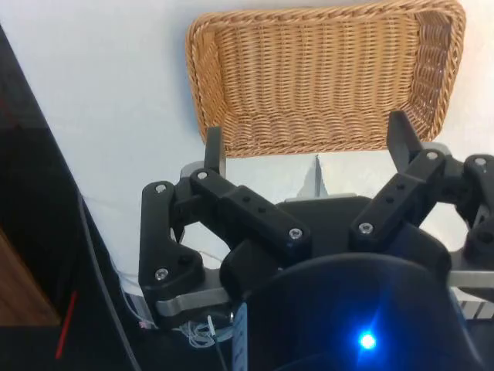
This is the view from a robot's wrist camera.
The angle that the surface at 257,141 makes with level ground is 73°.
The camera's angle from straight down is 45°.
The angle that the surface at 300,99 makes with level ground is 2°.
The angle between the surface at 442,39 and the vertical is 21°.
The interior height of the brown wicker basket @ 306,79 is 5.2 cm.
